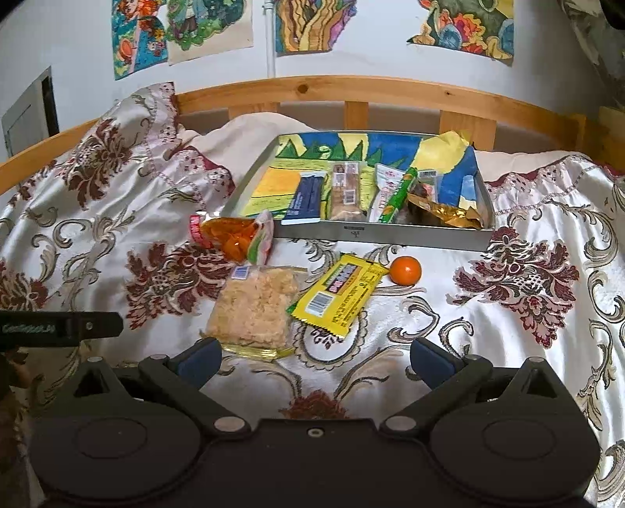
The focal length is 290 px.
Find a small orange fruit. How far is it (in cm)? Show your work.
Location: (404, 272)
Edges: (389, 270), (421, 270)
Apparent size = 421 - 389 = 32 px
Physical size ≈ 3.3 cm
Depth = focal length × physical size / apparent size = 290 × 3.3 / 32 = 29.9 cm
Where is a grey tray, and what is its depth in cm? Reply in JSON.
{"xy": [437, 237], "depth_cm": 30.7}
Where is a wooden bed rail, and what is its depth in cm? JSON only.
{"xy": [472, 111], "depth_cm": 43.2}
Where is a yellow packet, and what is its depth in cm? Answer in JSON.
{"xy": [331, 306], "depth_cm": 25.1}
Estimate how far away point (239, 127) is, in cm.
49.9
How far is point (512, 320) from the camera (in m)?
0.194
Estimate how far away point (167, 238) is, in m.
0.350
